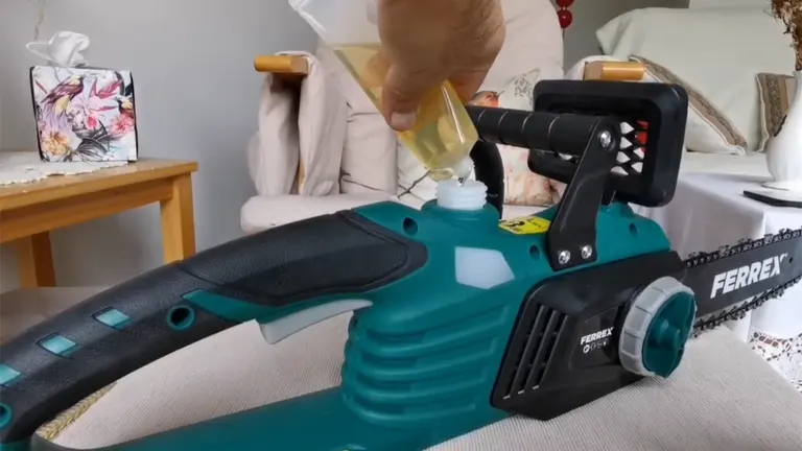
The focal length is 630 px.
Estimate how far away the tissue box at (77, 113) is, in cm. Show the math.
Edge pixels: (34, 113), (135, 113)
True span ≈ 17.8 cm
Span in the image = 135 − 34 = 101 px
Depth = focal length × true span ÷ span in the image = 630 × 17.8 ÷ 101 = 111.0 cm
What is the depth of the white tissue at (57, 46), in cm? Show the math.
Edge pixels: (25, 46), (83, 56)
True span ≈ 10.3 cm
Span in the image = √((83 − 25)² + (56 − 46)²) = 59 px
Depth = focal length × true span ÷ span in the image = 630 × 10.3 ÷ 59 = 110.0 cm
